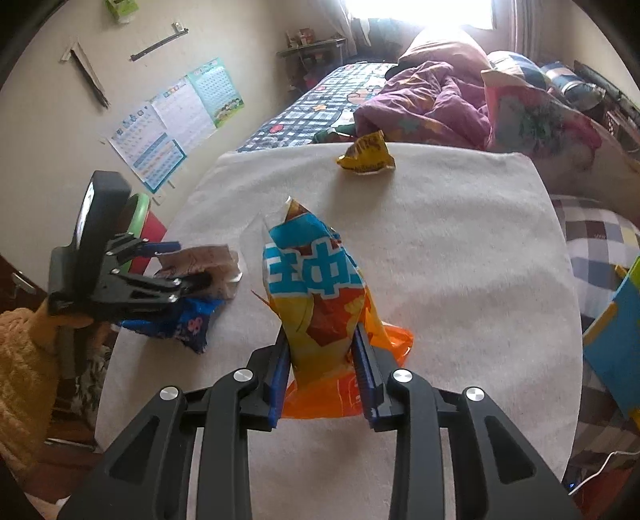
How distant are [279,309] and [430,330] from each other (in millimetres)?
132

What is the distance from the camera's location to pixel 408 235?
0.223 m

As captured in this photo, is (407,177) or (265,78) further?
(265,78)

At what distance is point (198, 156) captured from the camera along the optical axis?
5.253ft

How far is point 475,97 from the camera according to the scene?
0.752 m

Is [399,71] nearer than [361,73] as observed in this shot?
Yes

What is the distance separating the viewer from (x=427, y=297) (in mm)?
190

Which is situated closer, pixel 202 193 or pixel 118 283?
pixel 118 283

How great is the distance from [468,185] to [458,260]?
10.9 cm

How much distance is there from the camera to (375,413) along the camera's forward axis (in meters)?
0.065

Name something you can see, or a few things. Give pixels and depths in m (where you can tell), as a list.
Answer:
- purple quilt [431,104]: 0.711 m
- white table [459,280]: 0.188 m
- white wrapper [208,260]: 0.225 m
- blue box [615,339]

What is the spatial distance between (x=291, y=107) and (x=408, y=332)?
149.4 cm

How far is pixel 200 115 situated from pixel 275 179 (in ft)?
5.898

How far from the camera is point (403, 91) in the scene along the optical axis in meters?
0.742

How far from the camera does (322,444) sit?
14.9 centimetres

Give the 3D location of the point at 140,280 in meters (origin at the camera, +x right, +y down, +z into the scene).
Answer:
(-0.148, 0.009, 0.162)

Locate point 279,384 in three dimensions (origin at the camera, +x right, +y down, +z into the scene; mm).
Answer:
(-14, 39, 78)

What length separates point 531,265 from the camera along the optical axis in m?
0.173
